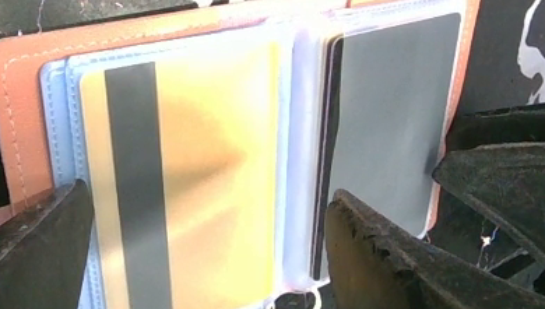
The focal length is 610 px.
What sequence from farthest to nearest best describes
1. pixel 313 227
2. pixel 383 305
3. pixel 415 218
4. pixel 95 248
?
pixel 415 218, pixel 313 227, pixel 95 248, pixel 383 305

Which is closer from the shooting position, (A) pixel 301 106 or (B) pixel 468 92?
(A) pixel 301 106

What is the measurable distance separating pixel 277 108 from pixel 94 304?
73 mm

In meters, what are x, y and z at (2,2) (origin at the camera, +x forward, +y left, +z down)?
(0.124, 0.059, -0.033)

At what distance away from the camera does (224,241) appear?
17.7cm

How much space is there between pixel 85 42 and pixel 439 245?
0.613 feet

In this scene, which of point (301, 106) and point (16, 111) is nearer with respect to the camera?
point (16, 111)

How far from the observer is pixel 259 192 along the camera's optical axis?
7.01 inches

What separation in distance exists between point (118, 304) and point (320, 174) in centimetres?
7.1

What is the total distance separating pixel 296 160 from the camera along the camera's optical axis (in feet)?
0.60

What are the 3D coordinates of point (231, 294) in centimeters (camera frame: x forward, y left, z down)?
(18.8, 1.3, 4.3)

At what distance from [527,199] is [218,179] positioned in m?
0.10

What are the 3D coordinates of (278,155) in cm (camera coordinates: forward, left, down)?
(17.7, -0.1, 0.0)

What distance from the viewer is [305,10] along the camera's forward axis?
0.551 ft

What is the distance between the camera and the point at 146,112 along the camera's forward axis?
0.15 m

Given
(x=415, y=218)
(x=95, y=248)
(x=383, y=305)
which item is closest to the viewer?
(x=383, y=305)

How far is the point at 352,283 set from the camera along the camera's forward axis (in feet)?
0.41

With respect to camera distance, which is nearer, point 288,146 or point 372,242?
point 372,242

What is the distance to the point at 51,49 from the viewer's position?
0.433 ft

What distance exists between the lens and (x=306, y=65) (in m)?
0.17

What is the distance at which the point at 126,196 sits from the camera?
0.15m

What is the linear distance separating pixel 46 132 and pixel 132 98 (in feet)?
0.07
